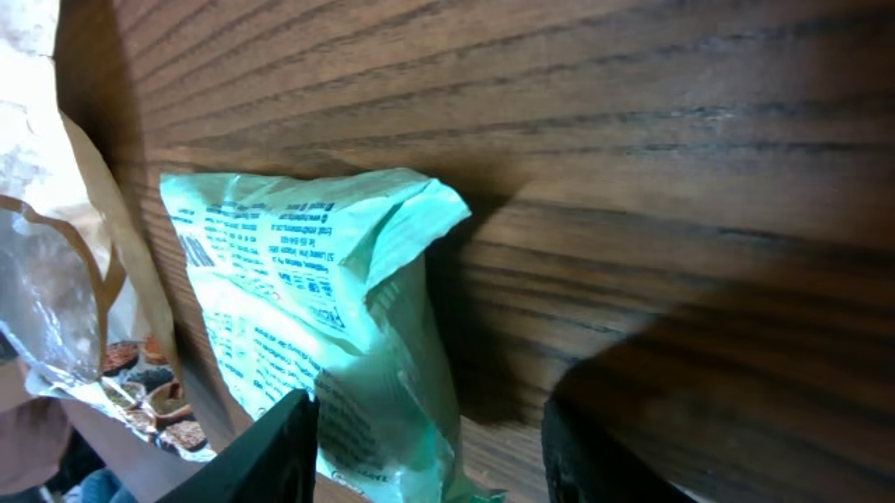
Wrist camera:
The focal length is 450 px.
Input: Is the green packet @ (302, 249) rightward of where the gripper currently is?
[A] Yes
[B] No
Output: B
